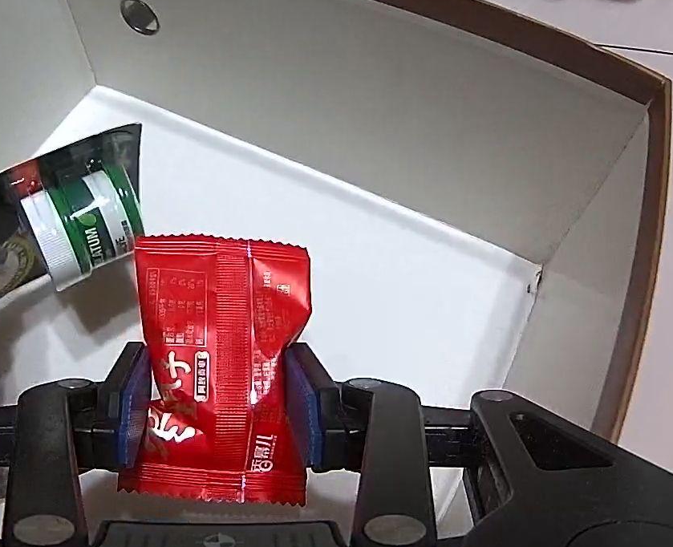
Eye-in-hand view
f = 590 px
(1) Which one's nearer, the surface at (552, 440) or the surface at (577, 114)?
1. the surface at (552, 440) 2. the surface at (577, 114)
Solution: 1
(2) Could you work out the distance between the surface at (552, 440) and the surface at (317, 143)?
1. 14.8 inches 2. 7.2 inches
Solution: 2
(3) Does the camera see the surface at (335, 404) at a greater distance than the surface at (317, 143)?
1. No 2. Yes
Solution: 1
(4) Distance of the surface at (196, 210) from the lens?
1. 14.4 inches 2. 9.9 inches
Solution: 2
